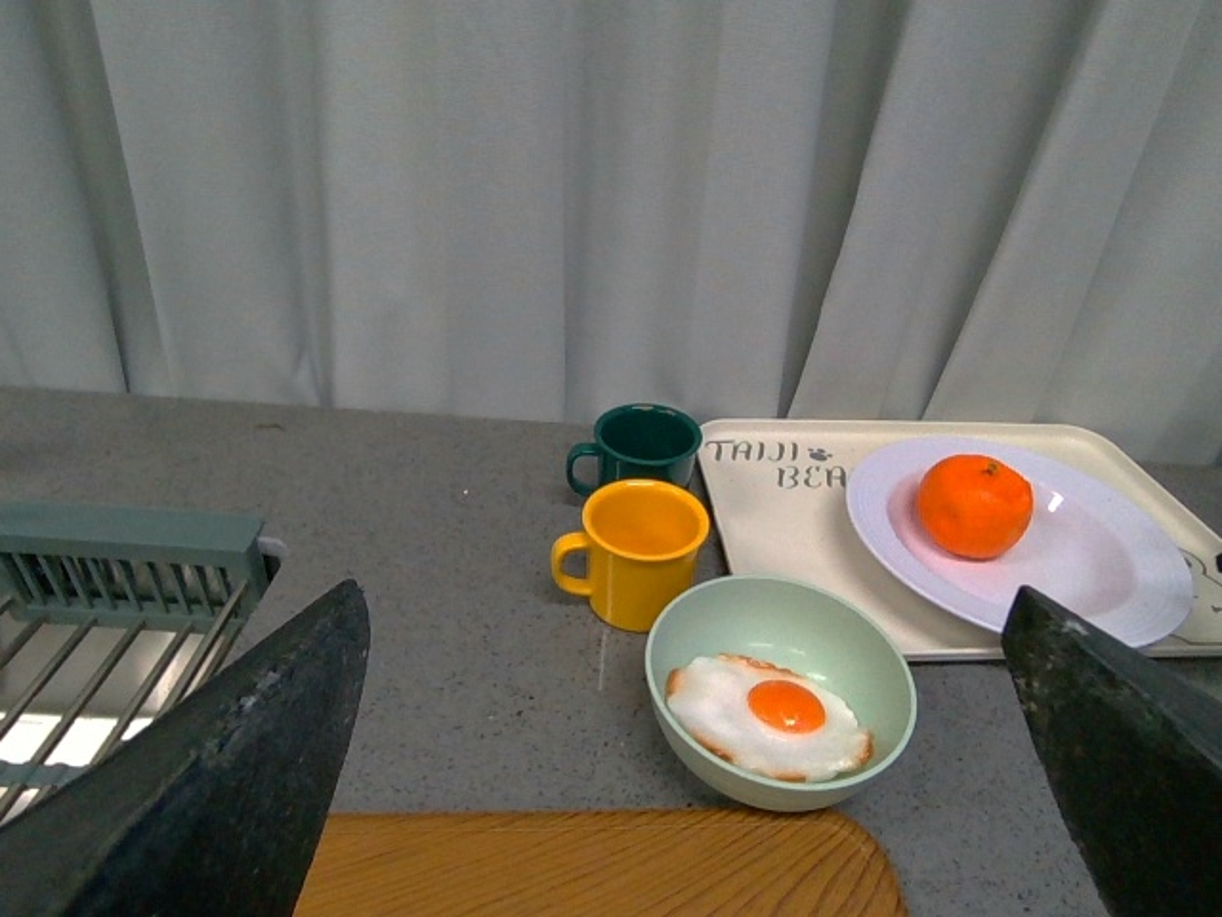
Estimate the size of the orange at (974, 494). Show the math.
True size ≈ 7.3 cm
Opposite edges: (974, 455), (974, 558)
Apparent size = 558 - 455 = 103 px
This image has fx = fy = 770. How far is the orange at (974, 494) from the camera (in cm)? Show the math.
Depth = focal length × true size / apparent size = 770 × 7.3 / 103 = 54.6 cm
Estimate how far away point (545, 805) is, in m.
0.372
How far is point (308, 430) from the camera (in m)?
0.658
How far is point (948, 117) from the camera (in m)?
0.531
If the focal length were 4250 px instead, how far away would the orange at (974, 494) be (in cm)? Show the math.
Depth = focal length × true size / apparent size = 4250 × 7.3 / 103 = 301.2 cm
